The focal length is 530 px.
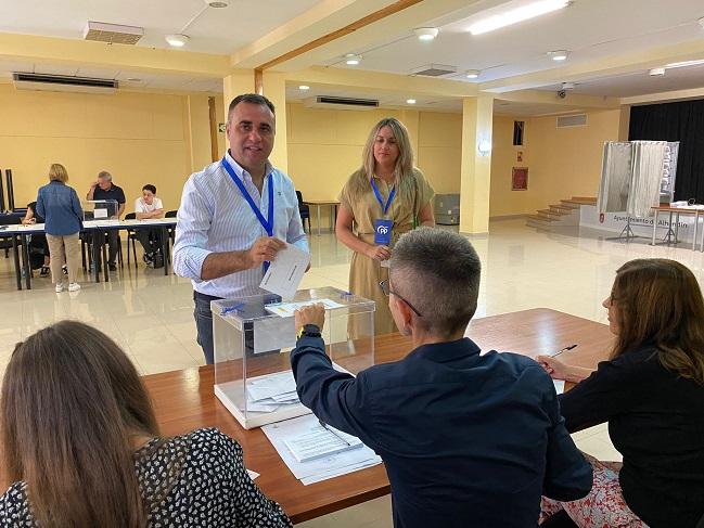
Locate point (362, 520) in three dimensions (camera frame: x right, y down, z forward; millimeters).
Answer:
(47, 1112, 2301)

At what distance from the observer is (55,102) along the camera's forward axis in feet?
33.5

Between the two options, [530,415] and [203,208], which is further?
[203,208]

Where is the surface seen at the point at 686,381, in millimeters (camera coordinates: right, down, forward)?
(860, 302, 1369)

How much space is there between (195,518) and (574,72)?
998 centimetres

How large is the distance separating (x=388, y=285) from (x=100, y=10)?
598 cm

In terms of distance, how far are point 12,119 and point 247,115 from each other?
10057mm

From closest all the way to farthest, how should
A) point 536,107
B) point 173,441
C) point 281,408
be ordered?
point 173,441 → point 281,408 → point 536,107

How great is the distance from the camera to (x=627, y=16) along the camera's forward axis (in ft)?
20.1

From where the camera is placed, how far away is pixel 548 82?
9903 mm

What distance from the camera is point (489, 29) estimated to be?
6.54 metres

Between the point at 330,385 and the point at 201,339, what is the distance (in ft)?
3.91

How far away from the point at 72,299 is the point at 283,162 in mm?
3962

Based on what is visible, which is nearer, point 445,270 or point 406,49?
point 445,270

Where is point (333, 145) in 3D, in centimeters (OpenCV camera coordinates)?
(-46, -296, 1333)

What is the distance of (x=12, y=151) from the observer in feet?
32.7

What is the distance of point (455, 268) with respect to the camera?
3.50 feet

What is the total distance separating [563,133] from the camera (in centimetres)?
1558

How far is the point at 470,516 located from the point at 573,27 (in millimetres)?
6940

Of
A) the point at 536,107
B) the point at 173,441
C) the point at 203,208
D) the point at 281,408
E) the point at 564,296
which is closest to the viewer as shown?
the point at 173,441

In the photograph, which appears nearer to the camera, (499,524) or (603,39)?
(499,524)

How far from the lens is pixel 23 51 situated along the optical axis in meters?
6.73

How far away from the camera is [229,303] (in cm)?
177
